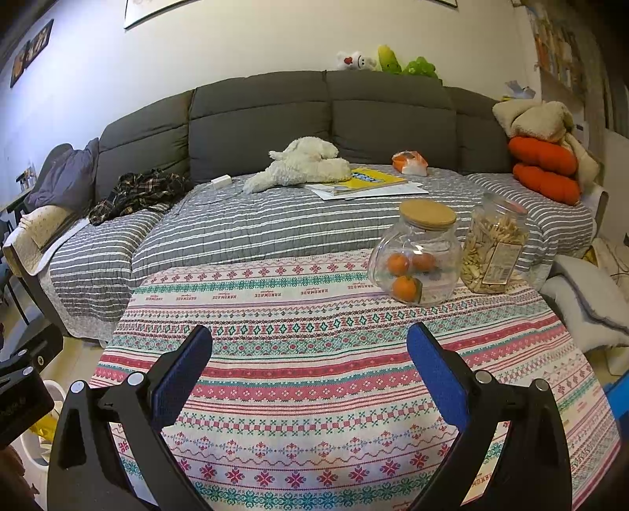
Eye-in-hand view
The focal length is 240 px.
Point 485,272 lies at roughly 304 mm from the camera.
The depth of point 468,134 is 792 mm.
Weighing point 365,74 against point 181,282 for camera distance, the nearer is point 181,282.
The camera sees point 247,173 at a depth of 821 mm.
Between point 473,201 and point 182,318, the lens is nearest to point 182,318.
